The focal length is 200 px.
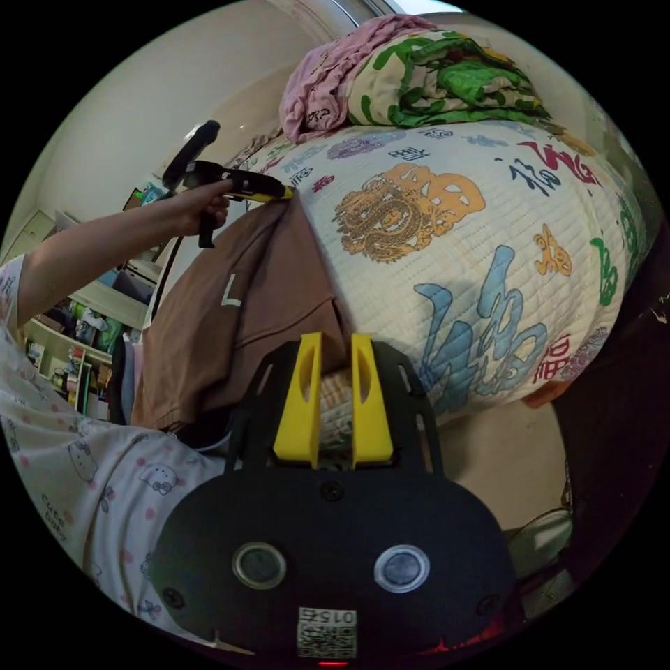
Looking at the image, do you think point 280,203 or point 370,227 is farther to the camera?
point 280,203

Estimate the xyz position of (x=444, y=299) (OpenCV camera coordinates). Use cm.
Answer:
(10.6, -4.2, 17.7)

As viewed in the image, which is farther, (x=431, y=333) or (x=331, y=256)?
(x=331, y=256)

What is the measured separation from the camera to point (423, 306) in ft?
0.607

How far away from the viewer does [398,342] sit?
0.191 m

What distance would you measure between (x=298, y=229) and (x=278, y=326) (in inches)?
6.55

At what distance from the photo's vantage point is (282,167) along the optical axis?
485 mm

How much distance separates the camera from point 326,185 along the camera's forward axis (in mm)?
317

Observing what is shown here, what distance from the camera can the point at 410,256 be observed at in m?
0.202

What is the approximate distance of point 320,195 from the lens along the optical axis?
314mm

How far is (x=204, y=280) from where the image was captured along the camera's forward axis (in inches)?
13.44

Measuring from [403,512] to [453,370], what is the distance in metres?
0.171

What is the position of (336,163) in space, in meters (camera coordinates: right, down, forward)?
(-0.002, -0.392, 0.333)

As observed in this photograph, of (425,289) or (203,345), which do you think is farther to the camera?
(203,345)

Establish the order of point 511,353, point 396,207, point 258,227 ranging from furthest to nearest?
point 258,227, point 396,207, point 511,353

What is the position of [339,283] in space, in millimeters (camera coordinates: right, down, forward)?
(2, -71, 236)

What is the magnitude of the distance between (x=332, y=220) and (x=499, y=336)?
27.5 centimetres

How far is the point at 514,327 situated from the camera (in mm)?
152

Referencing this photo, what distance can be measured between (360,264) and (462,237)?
0.126 m

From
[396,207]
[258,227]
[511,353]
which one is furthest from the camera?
[258,227]

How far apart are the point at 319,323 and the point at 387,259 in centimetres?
10.9

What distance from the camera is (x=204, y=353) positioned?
0.258 meters

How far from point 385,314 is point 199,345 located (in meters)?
0.275
